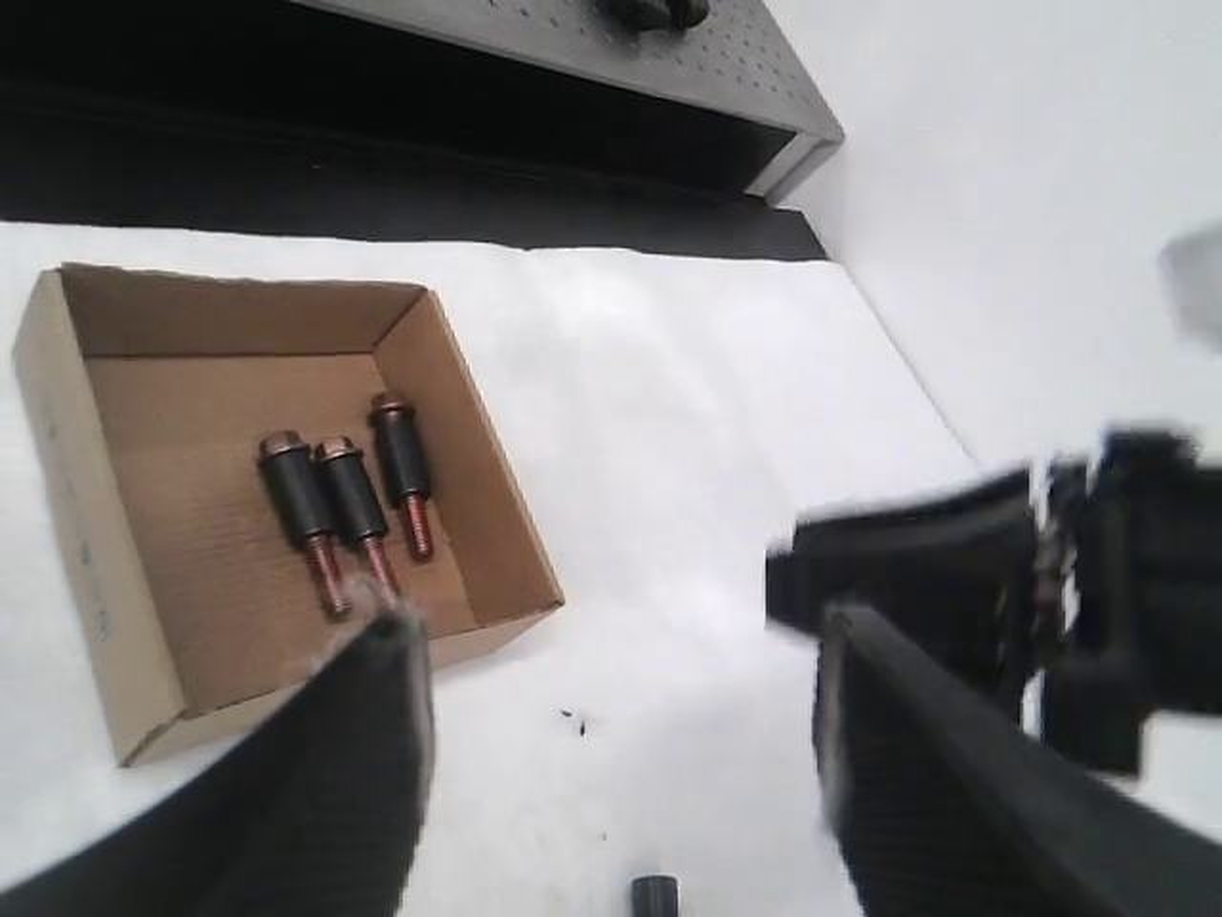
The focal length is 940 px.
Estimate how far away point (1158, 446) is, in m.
0.255
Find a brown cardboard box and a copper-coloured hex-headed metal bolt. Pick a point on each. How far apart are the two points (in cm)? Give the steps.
Brown cardboard box: pixel (159, 377), depth ≈ 36.0 cm
Copper-coloured hex-headed metal bolt: pixel (287, 469), depth ≈ 35.9 cm
Gap across the image ≈ 6.0 cm
Depth gap = 36.0 - 35.9 = 0.1 cm
Straight-line distance = sqrt(gap across the image^2 + depth gap^2) = sqrt(6.0^2 + 0.1^2) = 6.0 cm
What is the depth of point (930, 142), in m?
0.727
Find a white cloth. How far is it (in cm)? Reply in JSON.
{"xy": [680, 402], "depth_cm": 55.5}
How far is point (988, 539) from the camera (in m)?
0.265
